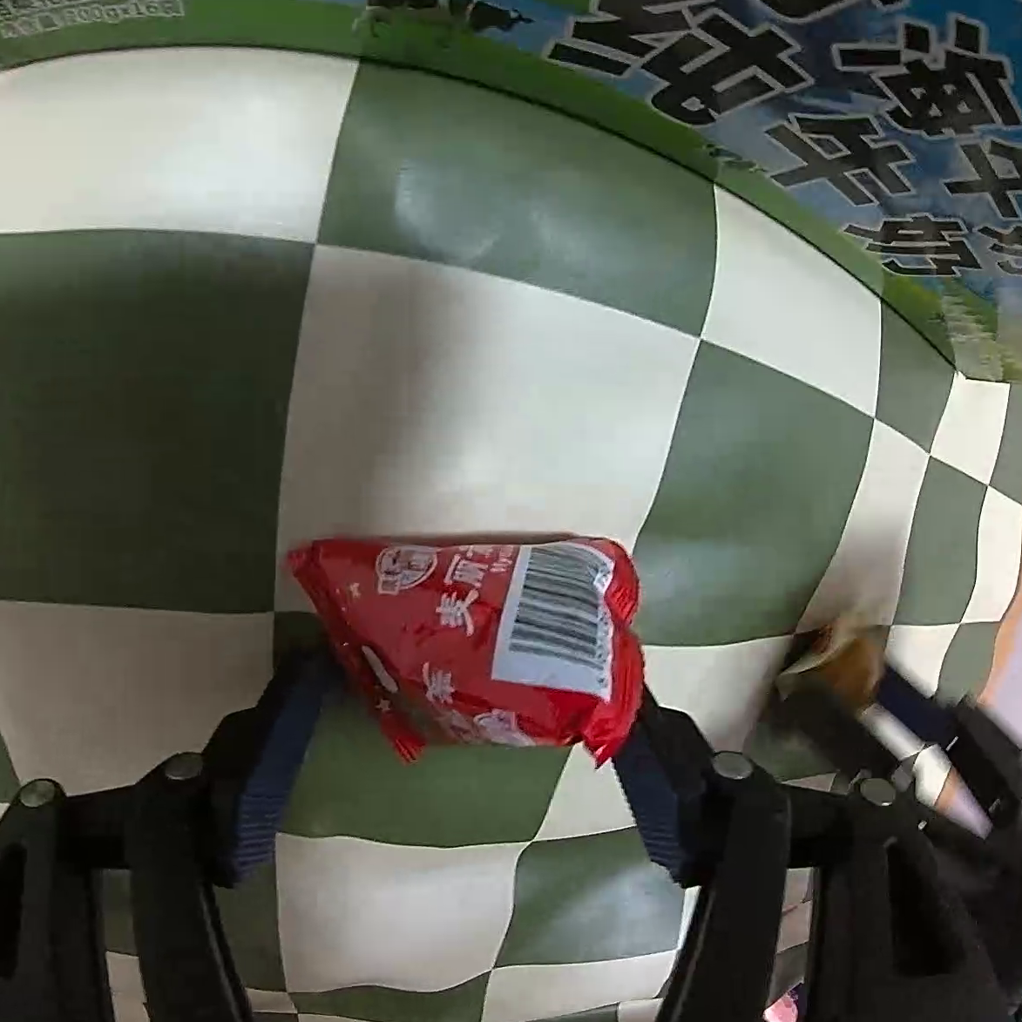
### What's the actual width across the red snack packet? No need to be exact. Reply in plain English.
It's about 4 cm across.

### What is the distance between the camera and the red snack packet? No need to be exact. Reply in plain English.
Looks like 8 cm.

